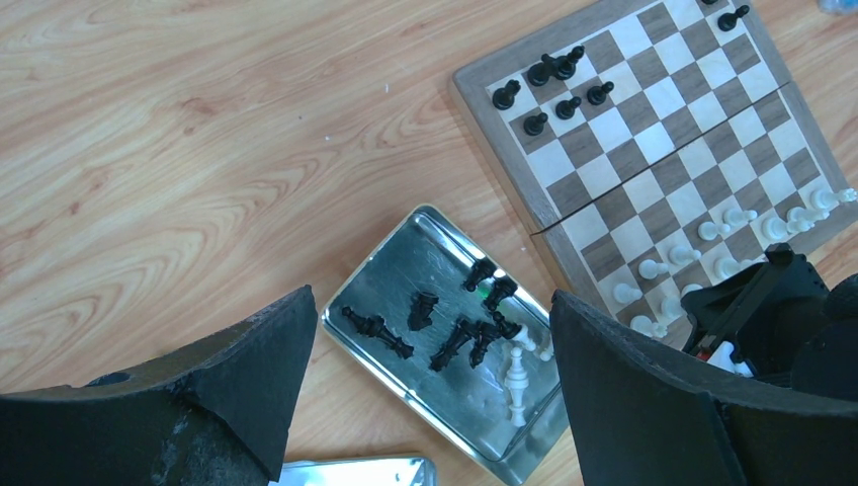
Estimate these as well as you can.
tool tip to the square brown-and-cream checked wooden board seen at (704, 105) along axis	25.6 centimeters
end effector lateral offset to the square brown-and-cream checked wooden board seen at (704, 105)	right 23.6 centimeters
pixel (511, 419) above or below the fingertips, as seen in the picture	below
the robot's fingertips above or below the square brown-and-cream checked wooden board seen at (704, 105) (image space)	below
